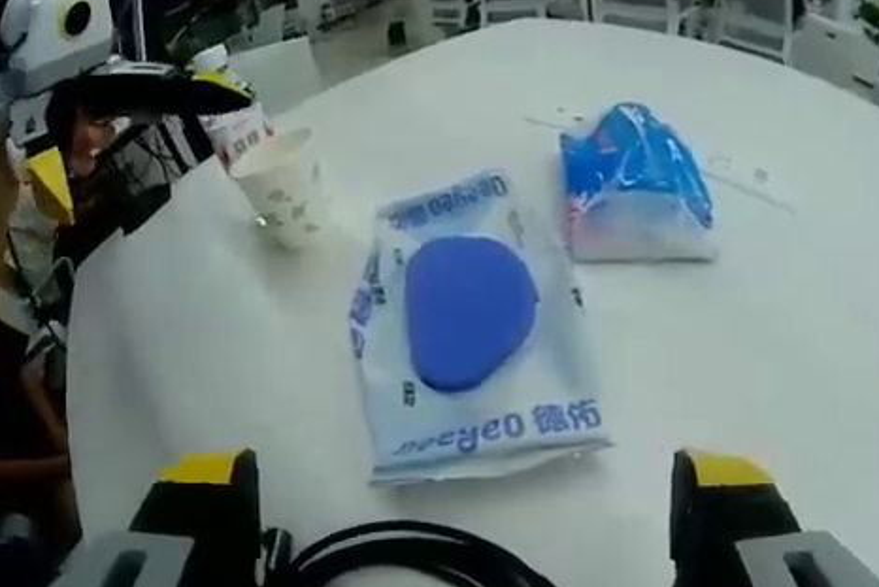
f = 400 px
Prompt: Suppose the image is rotated 180 degrees. Which of the flat white-and-blue wipes pack or the paper cup would end up nearer the bottom edge?
Response: the paper cup

Prompt: Sweeping a ruler's edge bottom-to-top across the picture, which object does it meet first, the flat white-and-blue wipes pack or the crumpled blue tissue packet located at (634, 182)?
Response: the flat white-and-blue wipes pack

Prompt: If you're looking at the flat white-and-blue wipes pack in the image and want to look at the crumpled blue tissue packet located at (634, 182) next, which way do you shift your gaze, left or right?
Response: right

Prompt: If the flat white-and-blue wipes pack were nudged slightly to the left in the image, would the gap between it and the paper cup in the photo shrink?
Response: yes

